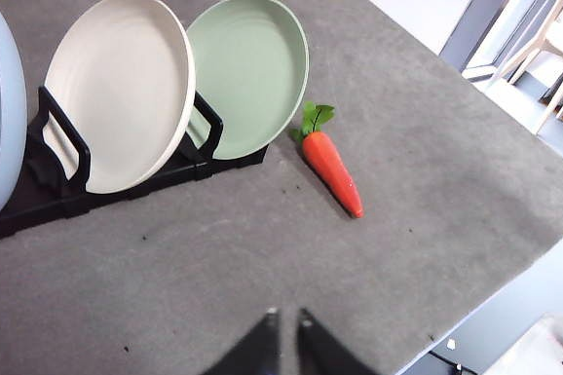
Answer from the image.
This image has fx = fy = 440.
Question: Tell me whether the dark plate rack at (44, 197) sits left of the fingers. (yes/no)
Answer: yes

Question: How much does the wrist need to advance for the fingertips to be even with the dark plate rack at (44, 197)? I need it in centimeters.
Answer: 30.0 centimeters

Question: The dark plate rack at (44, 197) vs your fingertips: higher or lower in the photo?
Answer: higher

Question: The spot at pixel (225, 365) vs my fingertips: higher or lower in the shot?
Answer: lower

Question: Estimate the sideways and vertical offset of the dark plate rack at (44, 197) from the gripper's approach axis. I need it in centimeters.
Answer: 23.6 centimeters to the left; 4.5 centimeters down

